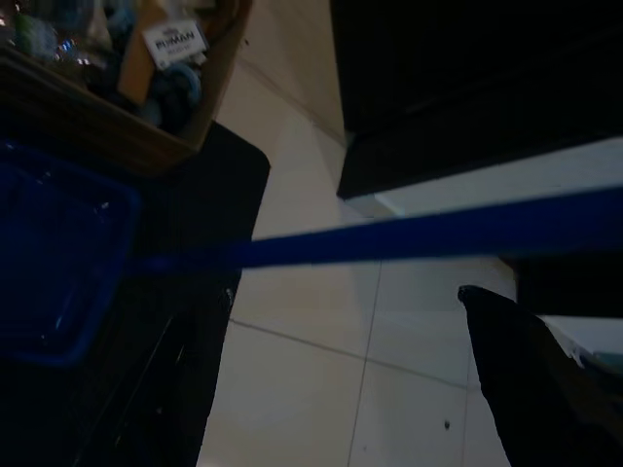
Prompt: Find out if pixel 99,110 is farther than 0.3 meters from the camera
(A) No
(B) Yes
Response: (B) Yes

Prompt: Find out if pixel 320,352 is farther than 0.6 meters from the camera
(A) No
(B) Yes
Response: (B) Yes

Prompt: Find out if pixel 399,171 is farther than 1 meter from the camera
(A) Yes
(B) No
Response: (B) No

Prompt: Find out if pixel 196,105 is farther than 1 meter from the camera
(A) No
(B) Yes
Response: (A) No

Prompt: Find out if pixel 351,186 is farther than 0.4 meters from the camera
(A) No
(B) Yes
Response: (B) Yes

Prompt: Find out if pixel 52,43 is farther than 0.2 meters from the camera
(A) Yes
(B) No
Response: (A) Yes

